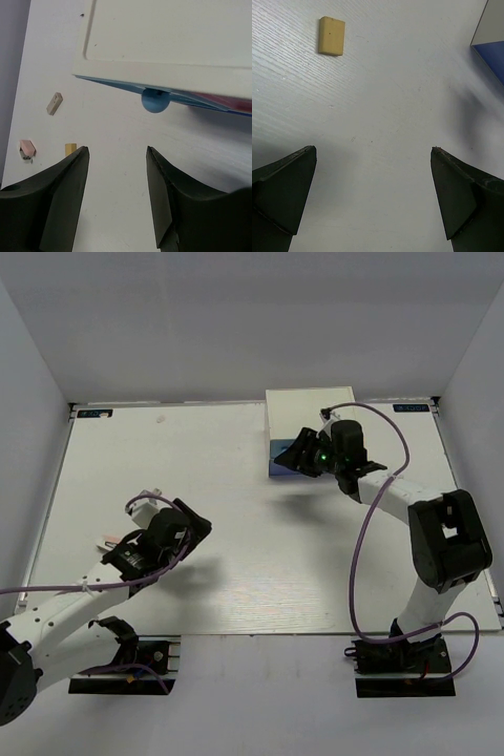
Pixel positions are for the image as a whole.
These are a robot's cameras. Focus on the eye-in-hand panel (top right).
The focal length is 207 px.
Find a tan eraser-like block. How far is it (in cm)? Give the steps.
Position in the image: (331, 35)
Edge pixels: (318, 35), (344, 36)
Apparent span = √((344 − 318)² + (36 − 35)²) = 26 px
True span ≈ 2.4 cm
Depth = focal length × true span ÷ apparent span = 207 × 2.4 ÷ 26 = 19.1 cm
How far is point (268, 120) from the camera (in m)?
0.190
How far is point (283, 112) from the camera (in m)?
0.197
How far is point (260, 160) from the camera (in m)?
0.192
